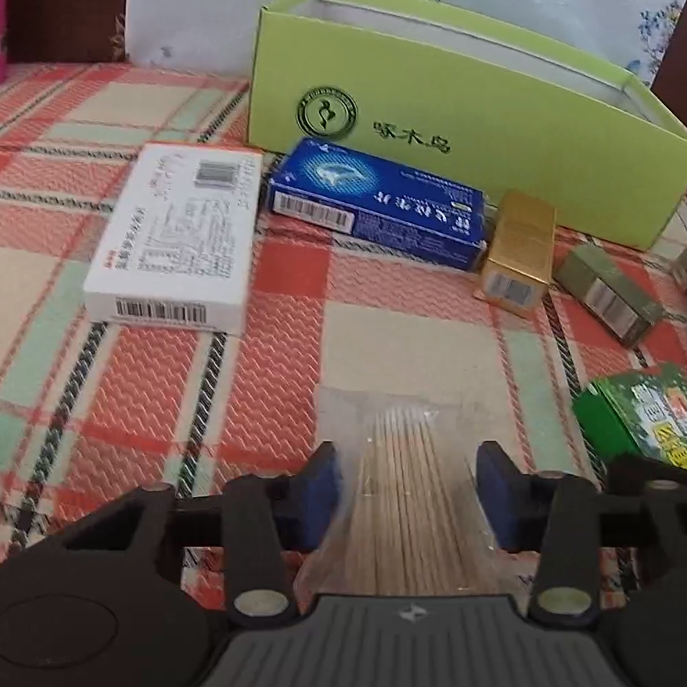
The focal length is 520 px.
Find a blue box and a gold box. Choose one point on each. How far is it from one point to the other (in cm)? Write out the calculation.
Blue box: pixel (378, 203), depth ≈ 25.0 cm
Gold box: pixel (519, 254), depth ≈ 24.2 cm
Gap across the image ≈ 7.4 cm
Depth gap = 25.0 - 24.2 = 0.8 cm
Straight-line distance = √(gap across the image² + depth gap²) = √(7.4² + 0.8²) = 7.4 cm
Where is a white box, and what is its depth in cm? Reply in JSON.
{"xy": [177, 234], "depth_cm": 19.7}
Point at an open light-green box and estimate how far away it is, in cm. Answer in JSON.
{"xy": [468, 109], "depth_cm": 26.8}
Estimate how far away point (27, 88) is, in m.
0.295
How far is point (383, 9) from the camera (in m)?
0.355
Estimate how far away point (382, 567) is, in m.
0.130
